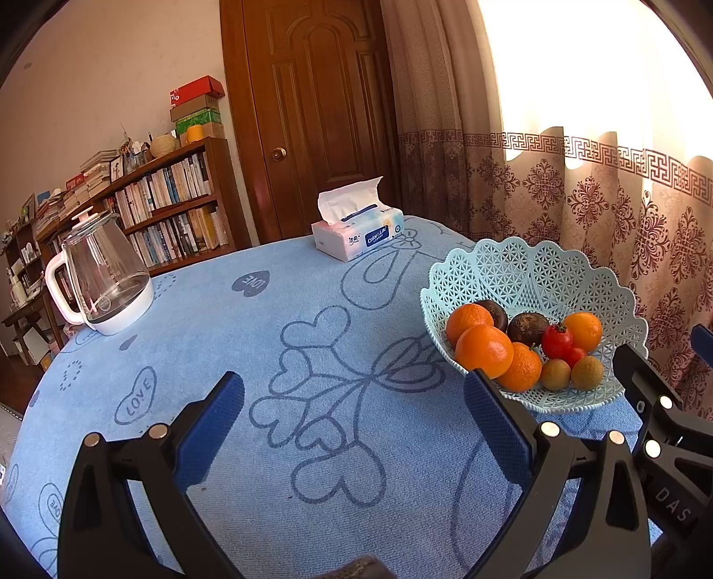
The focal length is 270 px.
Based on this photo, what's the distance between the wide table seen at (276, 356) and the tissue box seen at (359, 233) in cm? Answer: It comes to 22.4 centimeters.
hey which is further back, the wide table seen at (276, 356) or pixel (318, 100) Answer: Pixel (318, 100) is deeper.
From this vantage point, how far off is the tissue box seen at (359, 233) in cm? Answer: 39.7 centimeters from the camera.
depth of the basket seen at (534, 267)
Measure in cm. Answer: 26.0 centimeters, roughly.
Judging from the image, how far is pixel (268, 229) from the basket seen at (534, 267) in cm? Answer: I get 133.0 centimeters.
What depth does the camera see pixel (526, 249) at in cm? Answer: Roughly 26.3 centimeters from the viewpoint.
